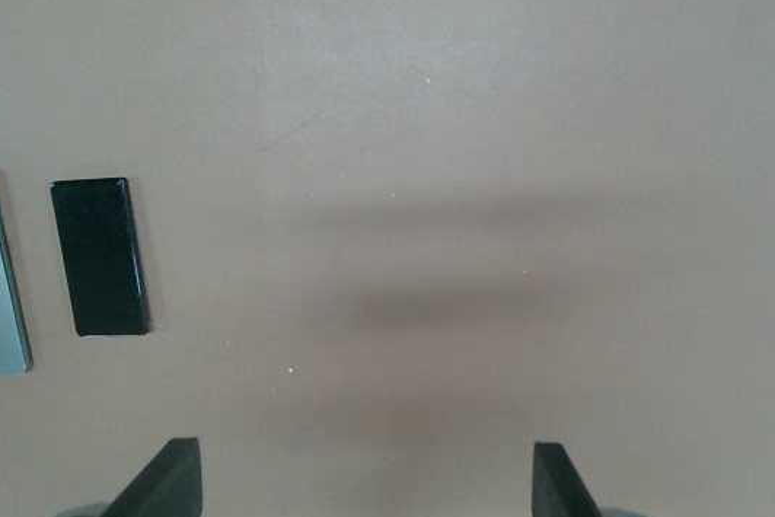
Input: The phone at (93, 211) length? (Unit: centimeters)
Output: 15.6cm
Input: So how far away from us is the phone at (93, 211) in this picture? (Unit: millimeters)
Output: 541mm
